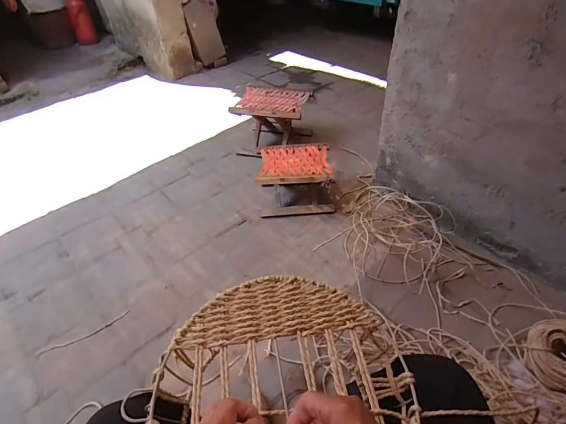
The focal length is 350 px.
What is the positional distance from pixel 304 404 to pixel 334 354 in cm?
8.3

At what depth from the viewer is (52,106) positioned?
2.40 m

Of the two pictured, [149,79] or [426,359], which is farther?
[149,79]

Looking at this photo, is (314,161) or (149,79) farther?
(149,79)

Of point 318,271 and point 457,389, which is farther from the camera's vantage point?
point 318,271

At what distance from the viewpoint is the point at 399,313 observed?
103.4 centimetres

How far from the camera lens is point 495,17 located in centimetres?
82.7

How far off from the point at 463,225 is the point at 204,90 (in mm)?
1861

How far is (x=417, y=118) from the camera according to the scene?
1.14 meters

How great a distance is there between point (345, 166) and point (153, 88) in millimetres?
1625

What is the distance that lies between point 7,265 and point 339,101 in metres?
1.84

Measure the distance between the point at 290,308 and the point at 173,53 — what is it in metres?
2.40

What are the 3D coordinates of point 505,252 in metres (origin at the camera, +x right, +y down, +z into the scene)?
(0.752, 0.139, 1.169)

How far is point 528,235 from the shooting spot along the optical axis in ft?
3.52

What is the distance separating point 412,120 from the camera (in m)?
1.17

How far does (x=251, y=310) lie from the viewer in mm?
437

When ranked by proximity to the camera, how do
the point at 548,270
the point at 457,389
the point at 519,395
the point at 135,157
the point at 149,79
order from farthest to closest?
1. the point at 149,79
2. the point at 135,157
3. the point at 548,270
4. the point at 519,395
5. the point at 457,389

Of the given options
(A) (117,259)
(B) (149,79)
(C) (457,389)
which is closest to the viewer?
(C) (457,389)

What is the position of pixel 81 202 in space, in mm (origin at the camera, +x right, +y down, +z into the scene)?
(-849, -39, 1492)

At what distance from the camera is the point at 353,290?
108.8 cm

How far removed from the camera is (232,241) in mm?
1280

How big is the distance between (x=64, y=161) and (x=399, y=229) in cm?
185.4

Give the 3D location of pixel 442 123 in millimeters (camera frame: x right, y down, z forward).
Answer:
(501, -277, 1090)
